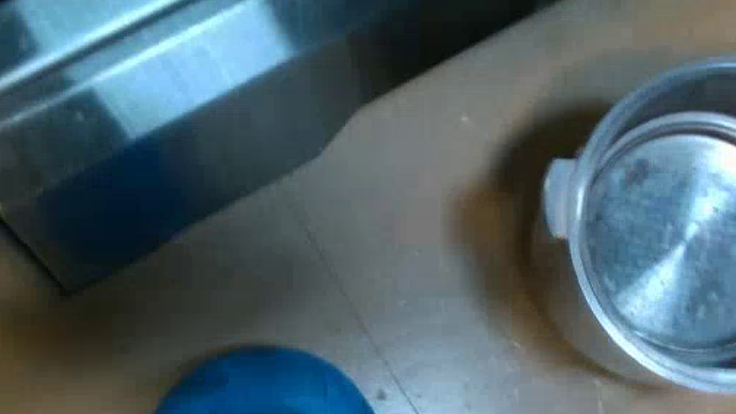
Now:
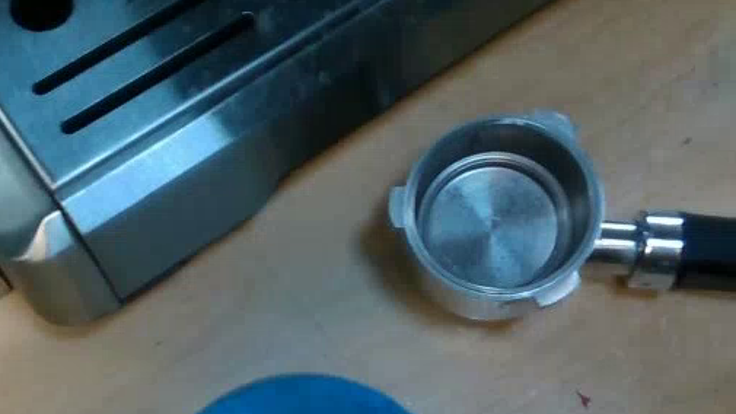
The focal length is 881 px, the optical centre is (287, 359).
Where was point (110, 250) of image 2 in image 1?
[50, 223]
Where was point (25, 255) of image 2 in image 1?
out of view
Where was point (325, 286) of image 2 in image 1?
[397, 285]
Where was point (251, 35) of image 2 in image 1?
out of view
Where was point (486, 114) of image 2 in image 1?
[689, 25]
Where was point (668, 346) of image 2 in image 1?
out of view
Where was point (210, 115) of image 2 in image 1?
[256, 5]
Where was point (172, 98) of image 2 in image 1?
out of view
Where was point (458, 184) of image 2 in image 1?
[647, 157]
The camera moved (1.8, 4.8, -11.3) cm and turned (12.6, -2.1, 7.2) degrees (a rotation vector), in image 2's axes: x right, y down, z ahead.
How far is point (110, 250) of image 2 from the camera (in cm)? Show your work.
Same point in image 1: (50, 223)
Lens distortion: small
Corrected for the turn = (50, 223) rotated by (-12.6, 2.1, -7.2) degrees = (83, 446)
Disparity in y = 446 - 250 = 196 px
Pixels from centre = 446 - 359 = 87 px
Depth = (focal length * move down - pixels from centre * move ahead) / disparity = (881 * 4.8 - 87 * (-11.3)) / 196 = (4228.8 - (-983.1)) / 196 = 5211.9 / 196 = 26.6 cm
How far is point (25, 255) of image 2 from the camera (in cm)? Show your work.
Same point in image 1: out of view, so can't triangulate
Estimated depth: about 25.2 cm
